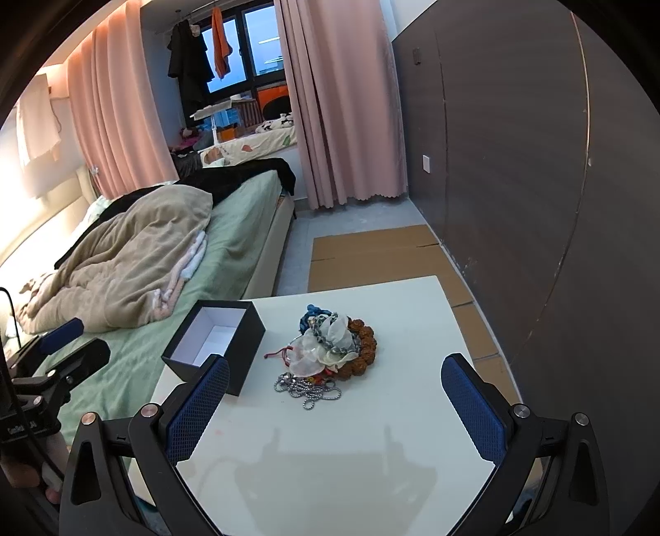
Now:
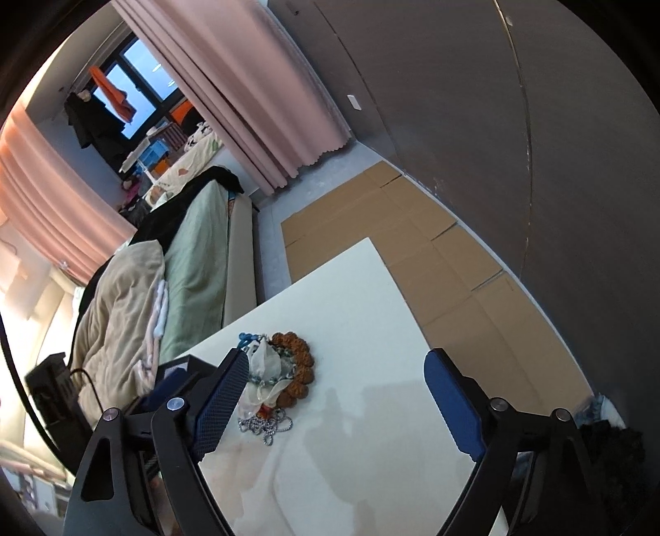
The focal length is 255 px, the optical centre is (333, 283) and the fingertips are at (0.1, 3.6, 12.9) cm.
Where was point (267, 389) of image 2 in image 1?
[336, 355]
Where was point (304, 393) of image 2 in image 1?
[361, 372]
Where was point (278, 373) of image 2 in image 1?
[347, 346]
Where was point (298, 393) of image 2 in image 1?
[360, 369]
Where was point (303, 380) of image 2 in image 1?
[367, 359]
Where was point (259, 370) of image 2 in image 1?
[335, 337]
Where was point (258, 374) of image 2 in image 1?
[332, 340]
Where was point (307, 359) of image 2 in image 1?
[374, 344]
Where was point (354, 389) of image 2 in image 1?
[411, 384]
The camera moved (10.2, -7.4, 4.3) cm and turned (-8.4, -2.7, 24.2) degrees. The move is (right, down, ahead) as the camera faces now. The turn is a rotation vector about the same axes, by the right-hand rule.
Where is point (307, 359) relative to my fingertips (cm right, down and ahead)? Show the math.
In image 1: (374, 344)
Lens distortion: small
Without the rotation = (374, 344) rotated by (8.4, 2.7, -24.2) degrees = (399, 283)
Parallax in x = 399 − 307 = 92 px
Pixels from centre = 399 − 333 = 66 px
Depth = (focal length × move right − pixels from centre × move ahead) ÷ parallax = (255 × 10.2 − 66 × 4.3) ÷ 92 = (2601 − 283.8) ÷ 92 = 2317.2 ÷ 92 = 25.2 cm
Right of the camera ≈ -2.7 cm
Down from the camera ≈ 7.8 cm
Offset = (right, down, depth) − fingertips = (-2.7, 7.8, 25.2) − (0.1, 3.6, 12.9) = (-2.8, 4.2, 12.3) cm
Would the fingertips close on that exact spot? no
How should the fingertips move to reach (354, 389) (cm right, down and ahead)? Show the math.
In image 1: (411, 384)
Lens distortion: too large to triangulate
Depth by eye ≈ 21.5 cm
Right of the camera ≈ 1.9 cm
Down from the camera ≈ 9.6 cm
Offset = (right, down, depth) − fingertips = (1.9, 9.6, 21.5) − (0.1, 3.6, 12.9) = (1.8, 6.0, 8.6) cm
Would the fingertips close on that exact spot? no
